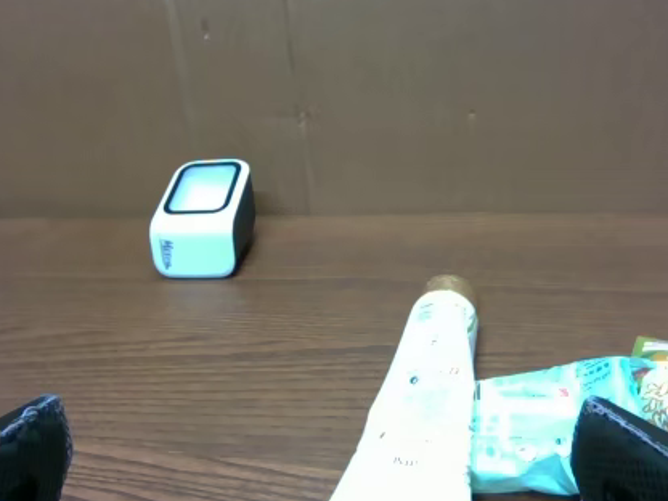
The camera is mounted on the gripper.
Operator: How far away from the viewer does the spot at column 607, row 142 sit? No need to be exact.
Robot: About 22in.
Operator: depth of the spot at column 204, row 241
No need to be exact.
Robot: It's about 20in away.
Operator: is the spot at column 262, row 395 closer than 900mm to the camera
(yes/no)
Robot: Yes
